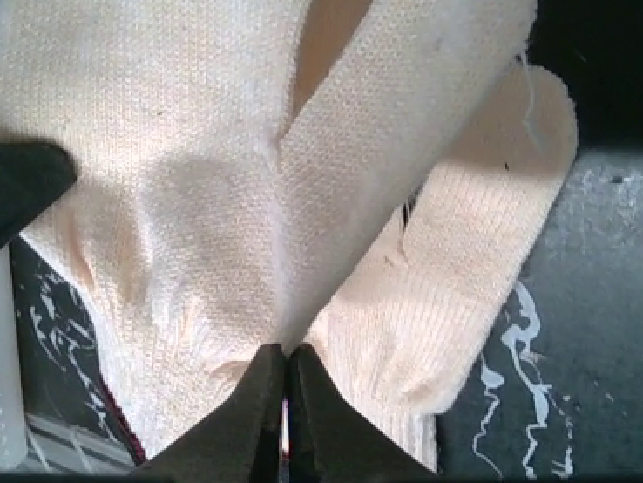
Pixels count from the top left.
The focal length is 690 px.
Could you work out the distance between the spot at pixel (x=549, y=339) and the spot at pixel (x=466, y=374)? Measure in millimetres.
26 mm
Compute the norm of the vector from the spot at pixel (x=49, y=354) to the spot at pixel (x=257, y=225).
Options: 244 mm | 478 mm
244 mm
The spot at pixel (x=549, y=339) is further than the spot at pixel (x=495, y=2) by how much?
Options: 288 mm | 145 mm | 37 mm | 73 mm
73 mm
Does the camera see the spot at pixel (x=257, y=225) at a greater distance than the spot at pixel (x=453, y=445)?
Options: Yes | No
No
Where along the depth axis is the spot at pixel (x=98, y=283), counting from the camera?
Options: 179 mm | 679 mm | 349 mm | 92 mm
179 mm
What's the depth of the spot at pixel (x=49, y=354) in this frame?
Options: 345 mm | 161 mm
345 mm
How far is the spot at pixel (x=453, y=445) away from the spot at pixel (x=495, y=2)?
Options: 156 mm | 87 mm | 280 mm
156 mm
